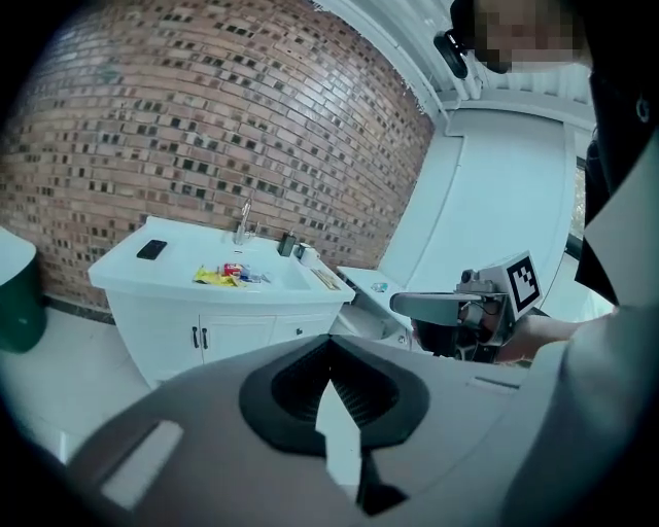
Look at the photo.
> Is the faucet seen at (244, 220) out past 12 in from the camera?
Yes.
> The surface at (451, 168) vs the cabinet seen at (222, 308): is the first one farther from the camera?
Yes.
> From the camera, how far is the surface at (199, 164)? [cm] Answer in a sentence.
The surface at (199, 164) appears at a camera distance of 54.9 cm.
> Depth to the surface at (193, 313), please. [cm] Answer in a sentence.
The surface at (193, 313) has a depth from the camera of 41.8 cm.
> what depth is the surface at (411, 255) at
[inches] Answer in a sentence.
The surface at (411, 255) lies at roughly 54.7 in from the camera.
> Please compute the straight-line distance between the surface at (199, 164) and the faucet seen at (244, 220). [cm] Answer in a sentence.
The actual distance between the surface at (199, 164) and the faucet seen at (244, 220) is close to 37.6 cm.
